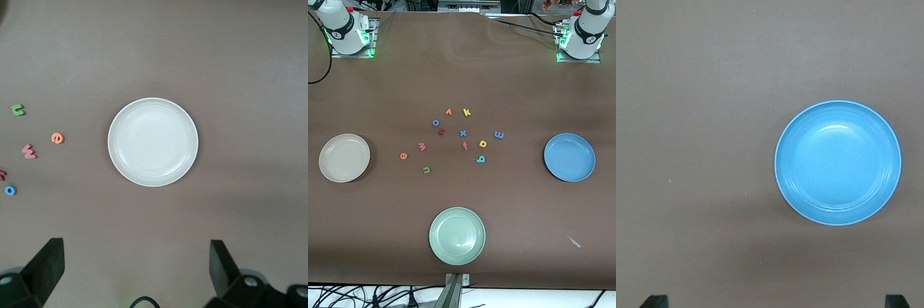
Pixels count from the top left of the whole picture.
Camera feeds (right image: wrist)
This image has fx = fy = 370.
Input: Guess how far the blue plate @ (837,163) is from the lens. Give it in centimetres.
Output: 58.8 cm
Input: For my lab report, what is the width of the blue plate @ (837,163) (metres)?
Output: 0.198 m
